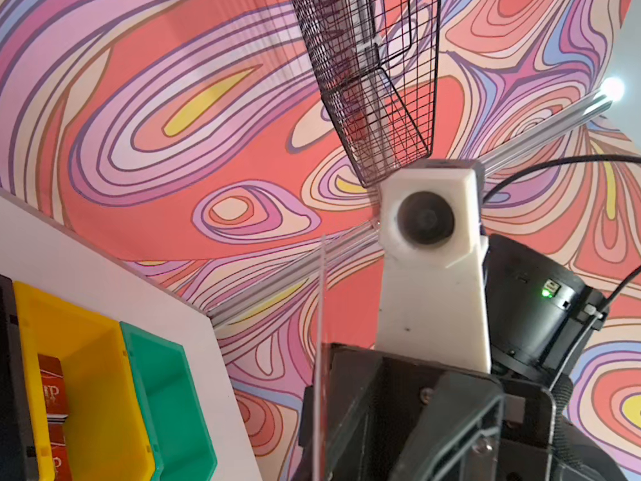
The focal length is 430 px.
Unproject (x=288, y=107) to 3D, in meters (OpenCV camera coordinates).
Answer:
(-0.047, -0.177, 0.642)

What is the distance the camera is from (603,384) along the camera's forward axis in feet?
2.408

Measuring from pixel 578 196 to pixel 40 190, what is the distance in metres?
0.935

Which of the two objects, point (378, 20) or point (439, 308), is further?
point (378, 20)

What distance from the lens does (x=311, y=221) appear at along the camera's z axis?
877 millimetres

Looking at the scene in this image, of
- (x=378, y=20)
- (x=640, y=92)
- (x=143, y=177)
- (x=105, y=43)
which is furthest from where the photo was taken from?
(x=640, y=92)

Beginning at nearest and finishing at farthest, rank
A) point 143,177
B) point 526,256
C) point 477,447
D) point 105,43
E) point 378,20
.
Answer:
point 477,447, point 526,256, point 105,43, point 378,20, point 143,177

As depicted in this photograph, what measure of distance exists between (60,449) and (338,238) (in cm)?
67.7

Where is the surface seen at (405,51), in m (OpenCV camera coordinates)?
(0.114, -0.235, 0.608)

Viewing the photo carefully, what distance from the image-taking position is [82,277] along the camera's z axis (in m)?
0.543

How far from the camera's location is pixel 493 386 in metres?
0.154

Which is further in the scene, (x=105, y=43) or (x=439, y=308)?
(x=105, y=43)

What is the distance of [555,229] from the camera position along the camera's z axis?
0.871 meters

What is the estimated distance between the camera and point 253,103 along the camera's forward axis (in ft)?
2.005

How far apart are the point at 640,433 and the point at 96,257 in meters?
0.883

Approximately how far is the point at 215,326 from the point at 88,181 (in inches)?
18.85

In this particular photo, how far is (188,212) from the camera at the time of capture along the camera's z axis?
2.293ft

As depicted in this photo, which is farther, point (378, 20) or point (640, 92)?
point (640, 92)

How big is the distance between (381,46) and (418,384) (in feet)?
1.639

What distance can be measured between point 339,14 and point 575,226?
628 millimetres

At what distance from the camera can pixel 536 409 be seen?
0.165 m

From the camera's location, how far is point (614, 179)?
0.879 m

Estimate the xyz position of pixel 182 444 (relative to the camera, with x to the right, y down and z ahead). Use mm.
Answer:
(-159, 219, 472)
